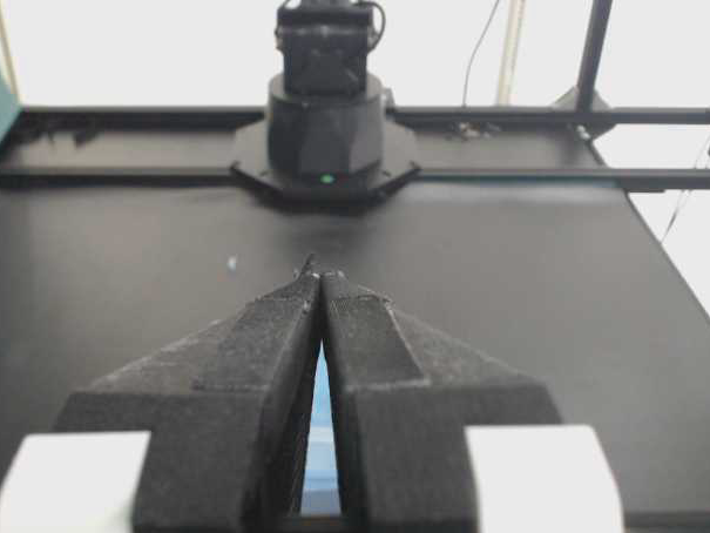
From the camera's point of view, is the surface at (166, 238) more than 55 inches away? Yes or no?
no
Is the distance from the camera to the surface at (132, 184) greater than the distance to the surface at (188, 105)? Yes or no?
no
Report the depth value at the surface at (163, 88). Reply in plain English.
Roughly 59.4 inches from the viewpoint.
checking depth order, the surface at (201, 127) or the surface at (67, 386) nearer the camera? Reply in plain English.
The surface at (67, 386) is nearer.
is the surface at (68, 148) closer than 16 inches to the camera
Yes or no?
no
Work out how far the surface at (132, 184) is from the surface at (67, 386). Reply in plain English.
Estimated: 14.2 inches.
